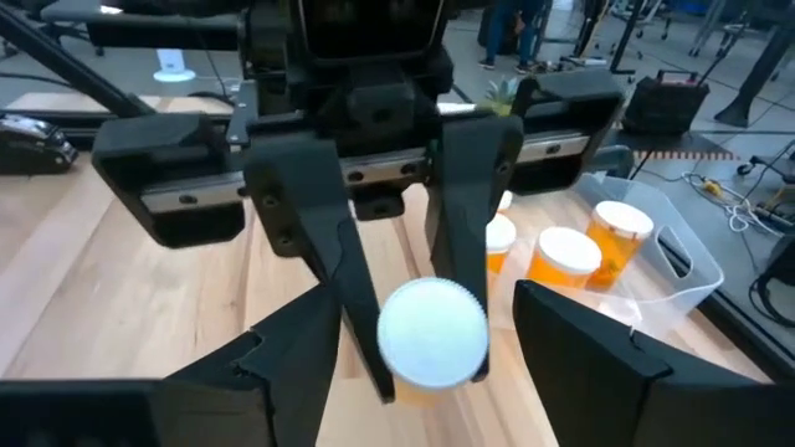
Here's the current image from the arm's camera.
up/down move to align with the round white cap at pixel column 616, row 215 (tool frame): Down 6 cm.
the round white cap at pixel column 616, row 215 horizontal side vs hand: Right.
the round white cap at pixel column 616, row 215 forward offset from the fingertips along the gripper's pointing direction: 23 cm.
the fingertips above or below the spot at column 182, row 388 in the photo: Above.
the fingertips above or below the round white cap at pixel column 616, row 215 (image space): Below.
